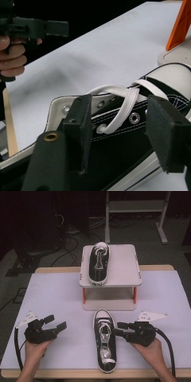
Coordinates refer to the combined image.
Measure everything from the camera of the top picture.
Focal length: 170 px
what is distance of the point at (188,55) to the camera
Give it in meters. About 0.262 meters.
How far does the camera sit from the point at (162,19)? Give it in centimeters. It's about 42.2 centimeters away.
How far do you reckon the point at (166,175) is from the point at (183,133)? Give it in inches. Looks like 4.2 inches.
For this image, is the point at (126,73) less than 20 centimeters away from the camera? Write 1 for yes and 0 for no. 0
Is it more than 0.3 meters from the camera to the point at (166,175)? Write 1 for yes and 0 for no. 0
